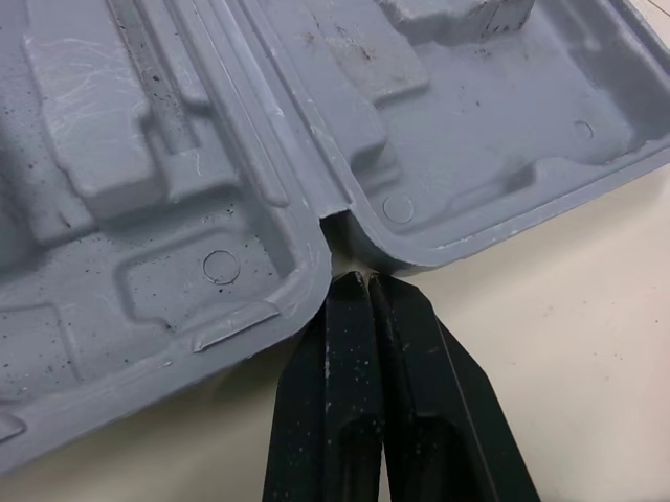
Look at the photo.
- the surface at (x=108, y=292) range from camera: 8.4 cm
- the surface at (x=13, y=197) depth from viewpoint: 8.2 cm
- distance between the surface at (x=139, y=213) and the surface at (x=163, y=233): 0.7 cm
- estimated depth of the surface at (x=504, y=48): 13.9 cm
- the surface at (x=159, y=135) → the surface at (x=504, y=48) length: 11.7 cm
